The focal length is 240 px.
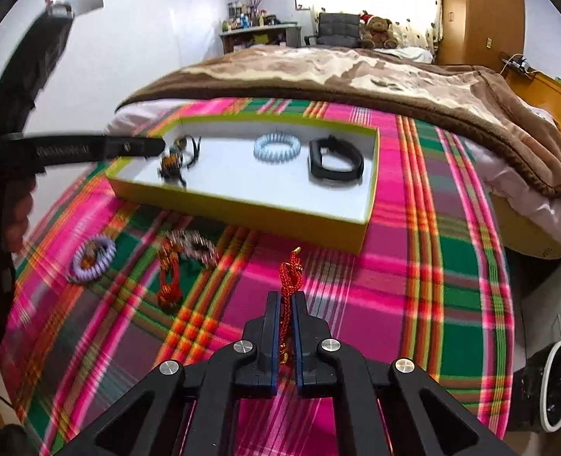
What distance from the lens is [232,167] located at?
0.244 metres

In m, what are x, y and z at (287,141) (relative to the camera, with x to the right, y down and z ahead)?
(0.008, -0.102, 0.267)

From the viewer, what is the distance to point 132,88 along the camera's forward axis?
120.9 cm

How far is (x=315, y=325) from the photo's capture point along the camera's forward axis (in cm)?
8.9

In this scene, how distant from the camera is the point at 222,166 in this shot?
24.8cm

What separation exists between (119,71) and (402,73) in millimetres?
1693

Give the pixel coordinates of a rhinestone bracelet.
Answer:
(194,245)

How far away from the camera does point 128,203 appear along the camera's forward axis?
227 mm

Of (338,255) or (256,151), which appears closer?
(338,255)

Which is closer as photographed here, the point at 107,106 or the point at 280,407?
the point at 280,407

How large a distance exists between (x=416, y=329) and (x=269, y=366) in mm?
105

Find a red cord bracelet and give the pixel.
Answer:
(291, 276)

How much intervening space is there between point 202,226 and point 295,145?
0.136 m

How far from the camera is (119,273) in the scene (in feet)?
0.543

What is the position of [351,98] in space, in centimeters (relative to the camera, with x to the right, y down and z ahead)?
(15.0, -27.8, 44.0)

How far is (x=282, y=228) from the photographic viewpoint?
0.552 ft

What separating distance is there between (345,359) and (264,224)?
0.393 feet

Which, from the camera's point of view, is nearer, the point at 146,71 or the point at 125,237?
the point at 125,237

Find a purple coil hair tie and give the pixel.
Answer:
[91, 259]

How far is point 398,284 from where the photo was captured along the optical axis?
143 millimetres
